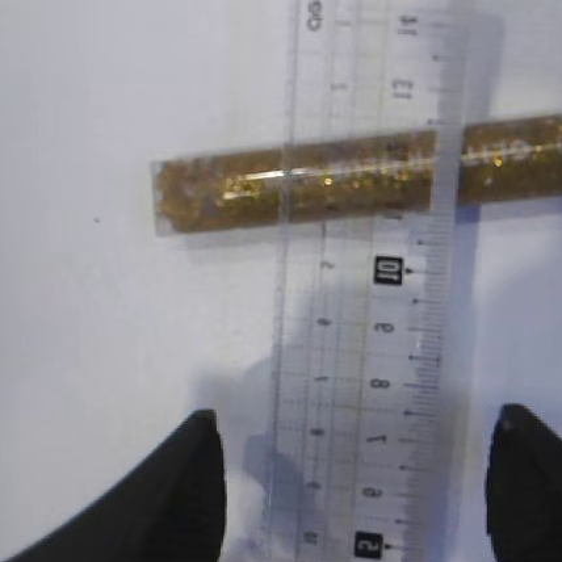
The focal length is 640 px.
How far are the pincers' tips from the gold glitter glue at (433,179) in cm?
about 4.8 cm
